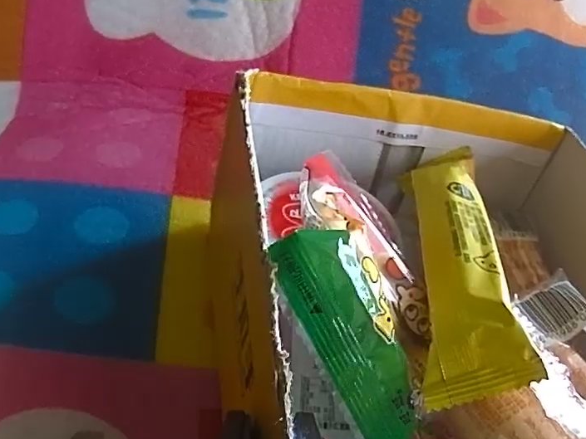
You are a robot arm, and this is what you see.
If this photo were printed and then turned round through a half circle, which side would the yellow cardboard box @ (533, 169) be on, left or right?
Left.

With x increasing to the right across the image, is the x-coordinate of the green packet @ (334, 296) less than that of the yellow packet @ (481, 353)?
Yes.

